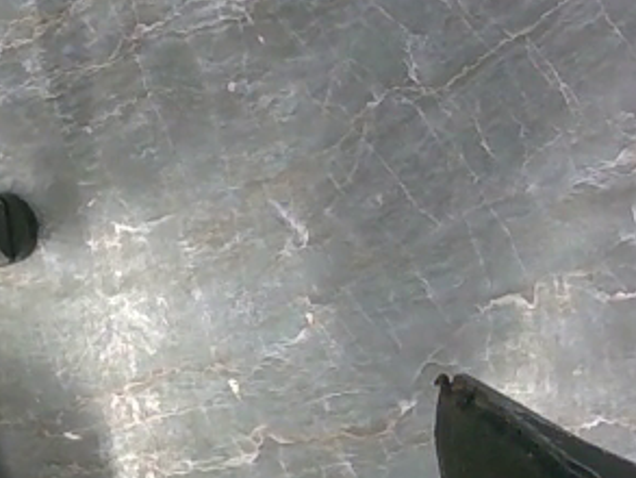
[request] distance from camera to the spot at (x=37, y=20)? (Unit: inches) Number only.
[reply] 10.2
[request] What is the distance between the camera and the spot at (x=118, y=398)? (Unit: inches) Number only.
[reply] 10.6
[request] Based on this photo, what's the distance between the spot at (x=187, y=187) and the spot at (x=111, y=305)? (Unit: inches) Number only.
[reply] 1.8
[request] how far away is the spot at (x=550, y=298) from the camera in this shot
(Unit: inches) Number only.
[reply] 9.9
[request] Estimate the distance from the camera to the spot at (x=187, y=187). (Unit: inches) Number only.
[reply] 10.2
